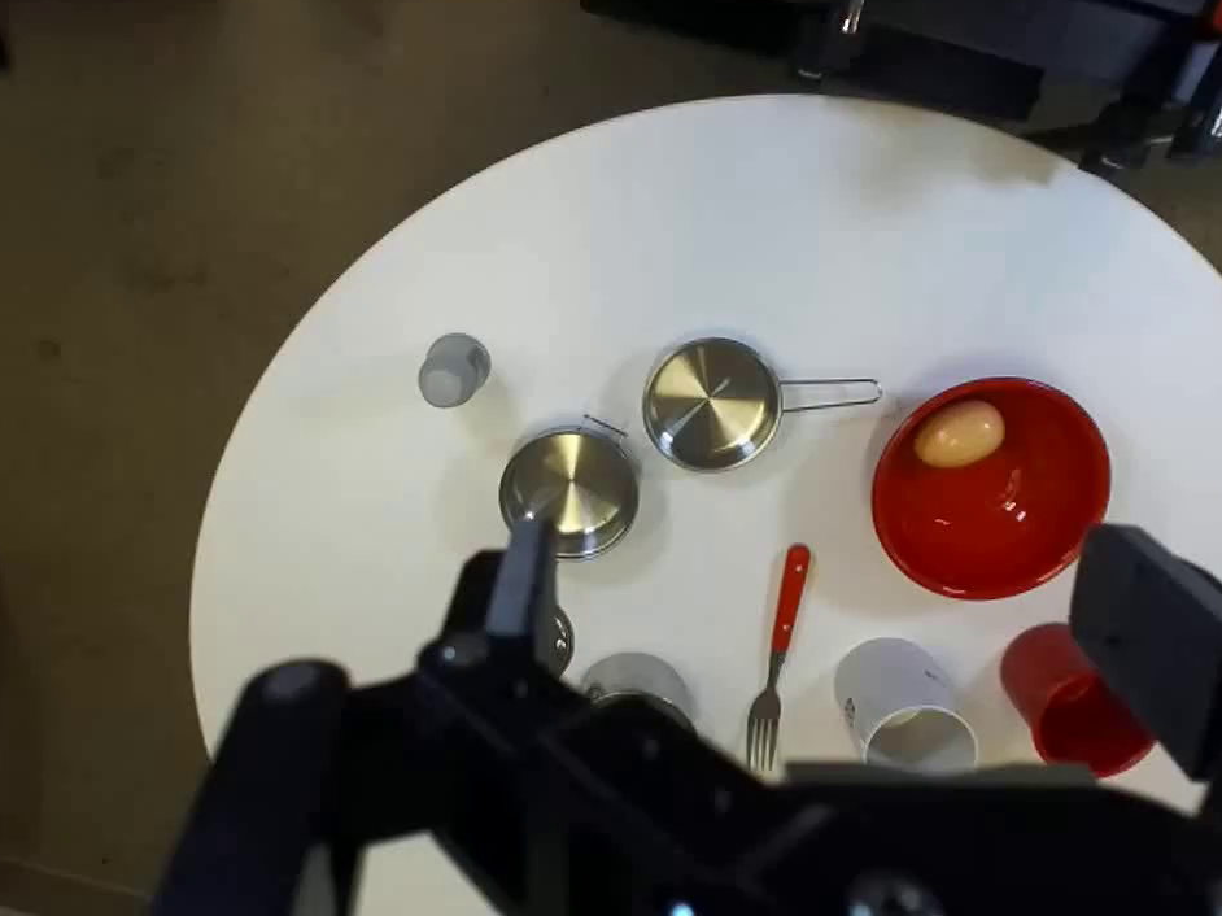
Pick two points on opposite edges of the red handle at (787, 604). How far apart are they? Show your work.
True size ≈ 9.0 cm
Edge pixels: (778, 651), (801, 543)
Apparent size = √((801 - 778)² + (651 - 543)²) = 110 px
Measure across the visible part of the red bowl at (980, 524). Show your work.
True size ≈ 16.8 cm
Edge pixels: (873, 488), (1108, 488)
Apparent size = 1108 - 873 = 235 px
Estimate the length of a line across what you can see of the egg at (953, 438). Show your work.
True size ≈ 6.3 cm
Edge pixels: (918, 456), (999, 415)
Apparent size = √((999 - 918)² + (456 - 415)²) = 91 px
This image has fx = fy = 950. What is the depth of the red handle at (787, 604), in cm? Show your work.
Depth = focal length × true size / apparent size = 950 × 9.0 / 110 = 77.7 cm
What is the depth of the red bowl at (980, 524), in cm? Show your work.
Depth = focal length × true size / apparent size = 950 × 16.8 / 235 = 67.9 cm
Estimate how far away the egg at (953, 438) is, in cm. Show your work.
Depth = focal length × true size / apparent size = 950 × 6.3 / 91 = 65.8 cm
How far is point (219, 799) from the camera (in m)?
0.090
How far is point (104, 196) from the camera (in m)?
1.426
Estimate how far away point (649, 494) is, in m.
0.730
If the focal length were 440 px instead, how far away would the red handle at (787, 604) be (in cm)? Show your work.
Depth = focal length × true size / apparent size = 440 × 9.0 / 110 = 36.0 cm
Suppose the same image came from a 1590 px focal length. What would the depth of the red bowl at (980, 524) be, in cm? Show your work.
Depth = focal length × true size / apparent size = 1590 × 16.8 / 235 = 113.7 cm
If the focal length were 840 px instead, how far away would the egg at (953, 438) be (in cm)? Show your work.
Depth = focal length × true size / apparent size = 840 × 6.3 / 91 = 58.2 cm
